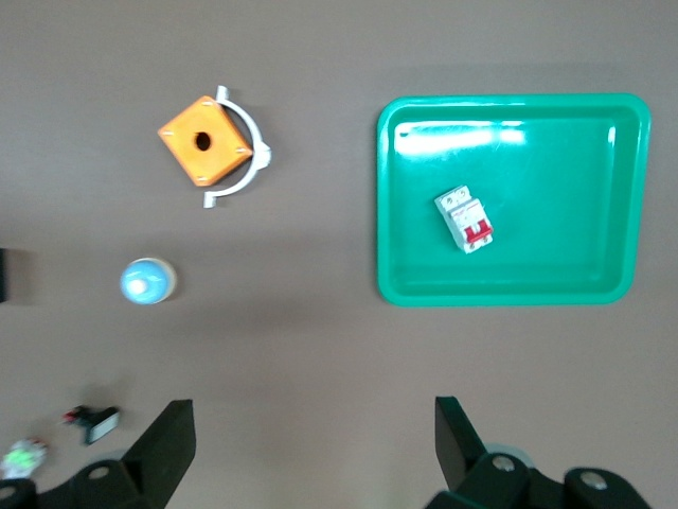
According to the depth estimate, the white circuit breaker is 479 mm from the camera.
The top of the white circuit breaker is 68 mm above the tabletop.
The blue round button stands 39 mm high.
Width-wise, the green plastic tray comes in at 331 mm.
